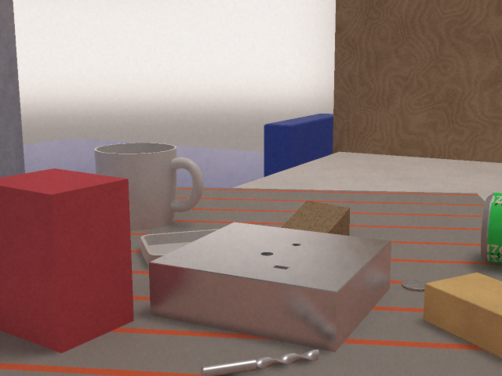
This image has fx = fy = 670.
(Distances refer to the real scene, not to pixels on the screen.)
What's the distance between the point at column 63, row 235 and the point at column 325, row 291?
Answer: 5.5 inches
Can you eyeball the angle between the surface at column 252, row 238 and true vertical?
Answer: 90 deg
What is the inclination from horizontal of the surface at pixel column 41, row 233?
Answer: 90 deg
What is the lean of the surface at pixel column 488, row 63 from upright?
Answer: 0 deg
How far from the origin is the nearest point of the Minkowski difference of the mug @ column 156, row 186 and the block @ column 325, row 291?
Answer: 4.7 inches
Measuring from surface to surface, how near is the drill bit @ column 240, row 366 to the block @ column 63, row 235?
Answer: 3.0 inches
